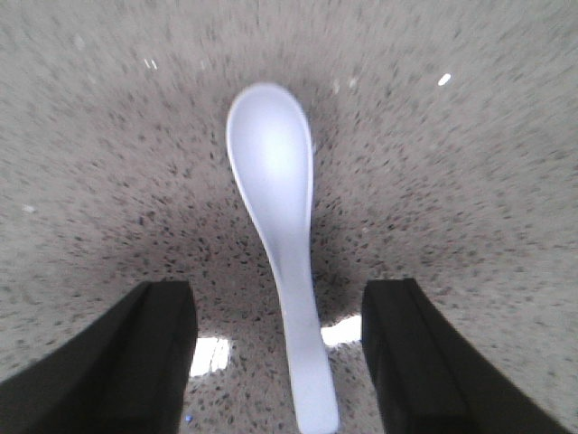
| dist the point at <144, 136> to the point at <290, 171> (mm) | 70 |
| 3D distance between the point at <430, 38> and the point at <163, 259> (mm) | 163 |
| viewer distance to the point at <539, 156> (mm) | 210 |
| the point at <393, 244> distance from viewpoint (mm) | 203 |
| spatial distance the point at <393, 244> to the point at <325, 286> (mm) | 36 |
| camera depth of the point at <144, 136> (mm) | 205 |
